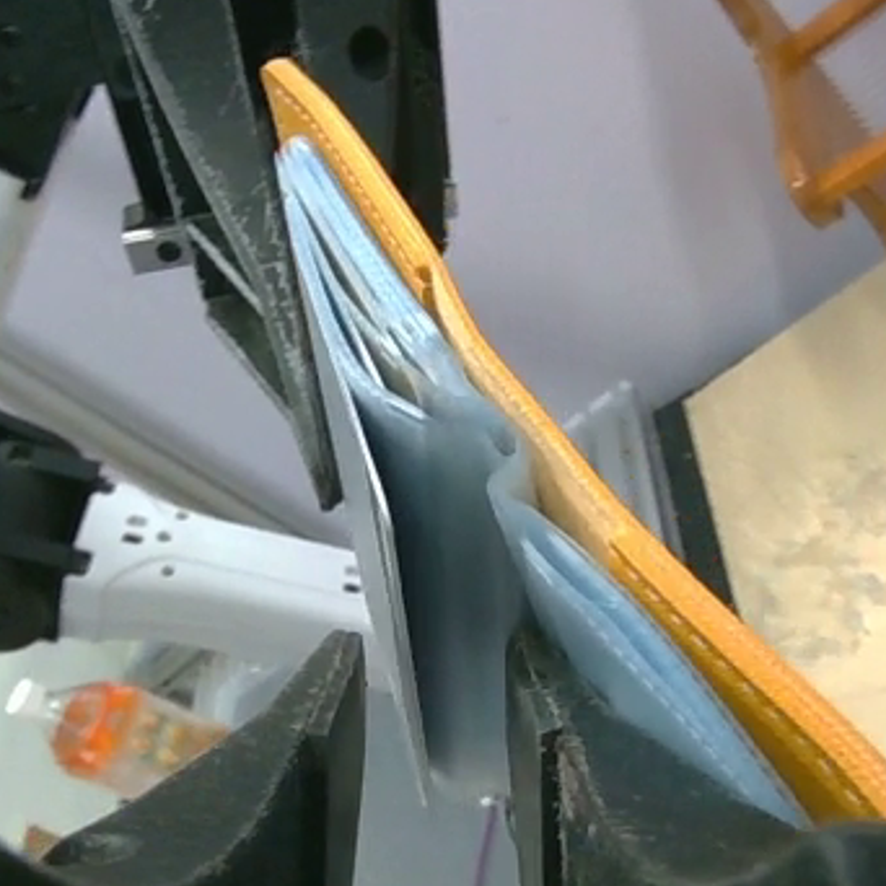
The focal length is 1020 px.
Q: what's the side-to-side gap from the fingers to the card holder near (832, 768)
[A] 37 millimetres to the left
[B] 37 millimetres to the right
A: [B]
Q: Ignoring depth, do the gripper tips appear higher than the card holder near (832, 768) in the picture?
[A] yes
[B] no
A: [A]
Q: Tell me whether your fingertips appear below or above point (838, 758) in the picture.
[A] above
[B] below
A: [A]
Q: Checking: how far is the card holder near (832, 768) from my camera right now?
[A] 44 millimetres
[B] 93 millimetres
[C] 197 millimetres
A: [B]
